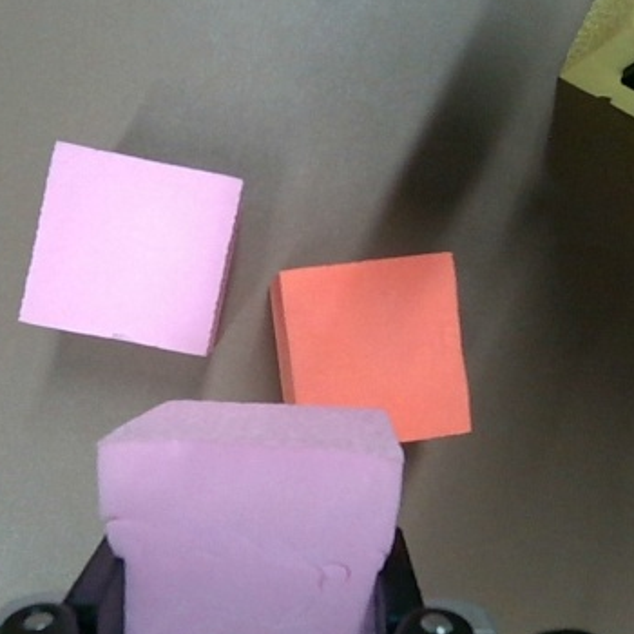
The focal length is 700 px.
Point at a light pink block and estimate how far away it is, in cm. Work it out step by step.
Pixel: (250, 513)
Endpoints: (125, 573), (377, 573)
Size in pixels = 377 - 125 = 252 px
True size: about 4.8 cm
Distance = focal length * true size / size in pixels = 700 * 4.8 / 252 = 13.3 cm
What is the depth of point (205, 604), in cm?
13.4
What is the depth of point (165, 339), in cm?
22.8
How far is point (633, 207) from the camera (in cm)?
30.5
